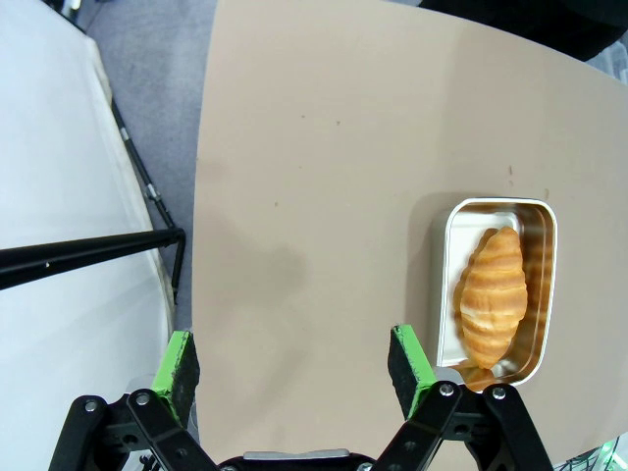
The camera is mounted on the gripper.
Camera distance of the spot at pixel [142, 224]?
About 105.5 centimeters.
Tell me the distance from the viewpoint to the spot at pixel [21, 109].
60.1 centimeters from the camera.
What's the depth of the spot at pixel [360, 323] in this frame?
Estimated at 34.0 centimeters.
